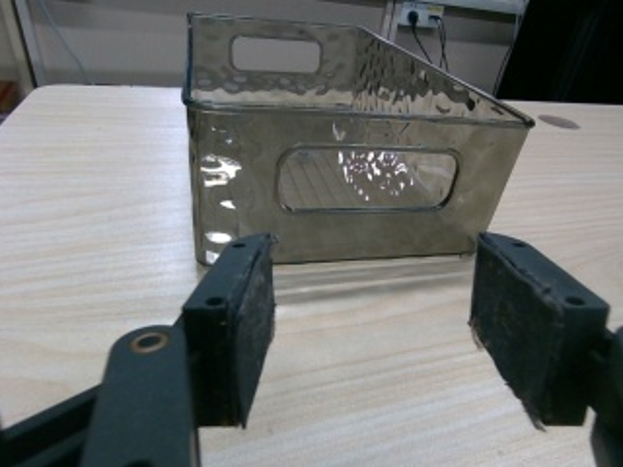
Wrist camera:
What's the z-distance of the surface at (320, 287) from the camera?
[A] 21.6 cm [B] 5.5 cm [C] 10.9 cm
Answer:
[A]
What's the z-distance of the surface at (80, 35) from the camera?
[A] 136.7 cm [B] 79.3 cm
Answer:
[A]
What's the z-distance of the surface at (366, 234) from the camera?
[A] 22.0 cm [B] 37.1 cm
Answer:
[A]
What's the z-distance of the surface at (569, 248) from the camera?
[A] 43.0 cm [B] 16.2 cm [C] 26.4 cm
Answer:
[C]
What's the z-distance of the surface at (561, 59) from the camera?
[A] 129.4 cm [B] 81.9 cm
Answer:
[A]
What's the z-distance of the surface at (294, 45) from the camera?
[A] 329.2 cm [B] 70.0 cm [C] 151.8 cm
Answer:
[C]
